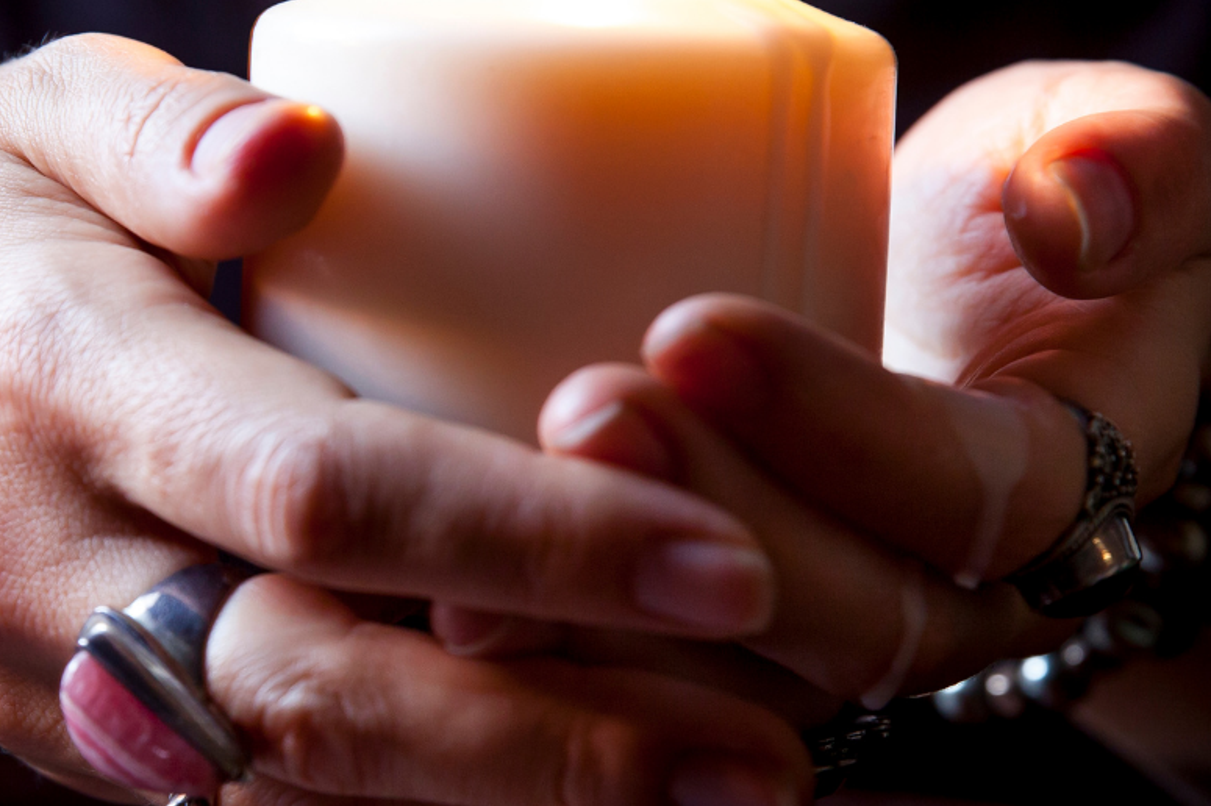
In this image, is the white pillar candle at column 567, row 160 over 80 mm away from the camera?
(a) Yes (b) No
(a)
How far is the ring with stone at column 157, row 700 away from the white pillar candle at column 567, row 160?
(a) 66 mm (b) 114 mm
(a)
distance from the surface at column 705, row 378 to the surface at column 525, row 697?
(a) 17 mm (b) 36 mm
(b)
